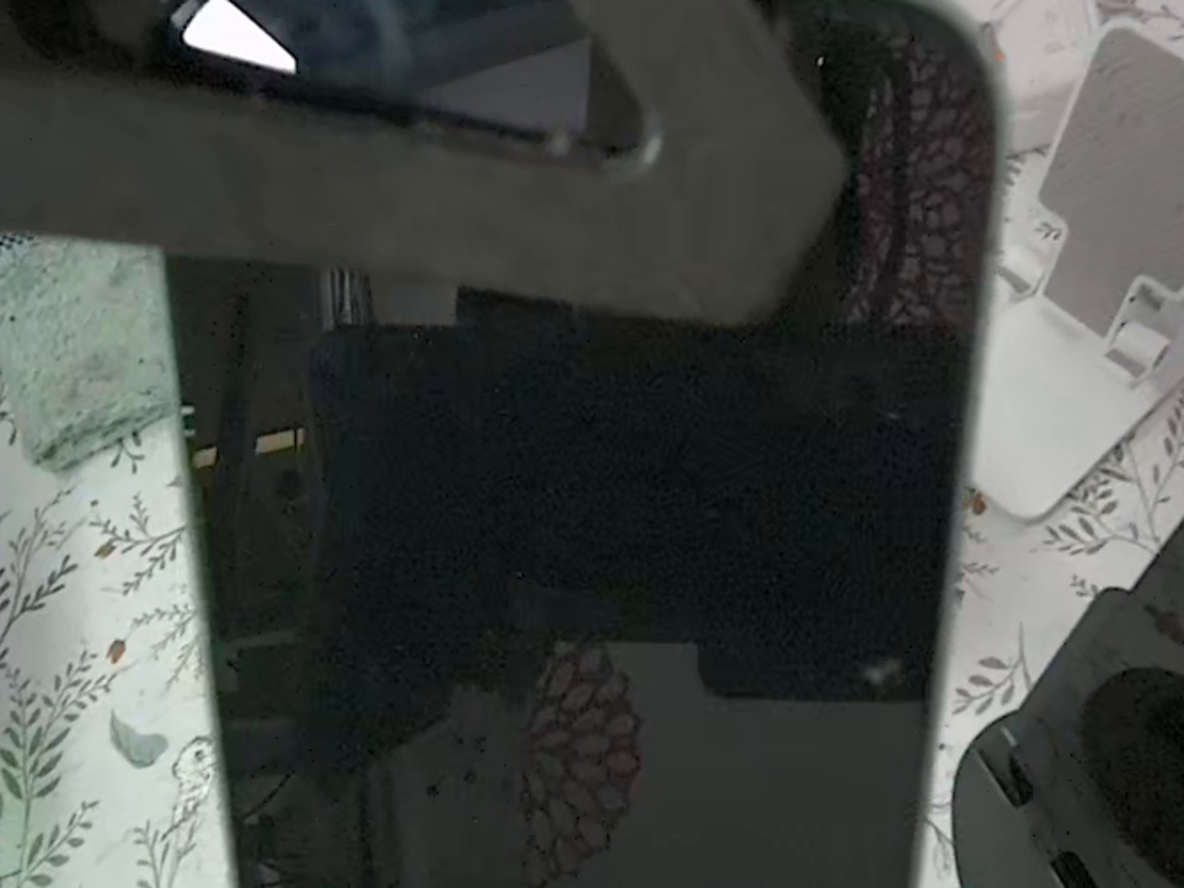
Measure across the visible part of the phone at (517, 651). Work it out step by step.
True size ≈ 6.9 cm
Edge pixels: (215, 642), (933, 664)
Size in the image = √((933 - 215)² + (664 - 642)²) = 718 px
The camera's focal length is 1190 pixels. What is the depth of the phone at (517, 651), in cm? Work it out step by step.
Depth = focal length × true size / size in the image = 1190 × 6.9 / 718 = 11.4 cm
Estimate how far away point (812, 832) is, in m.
0.119
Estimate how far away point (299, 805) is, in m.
0.121
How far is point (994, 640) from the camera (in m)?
0.420
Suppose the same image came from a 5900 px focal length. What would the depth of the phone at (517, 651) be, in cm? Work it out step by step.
Depth = focal length × true size / size in the image = 5900 × 6.9 / 718 = 56.7 cm
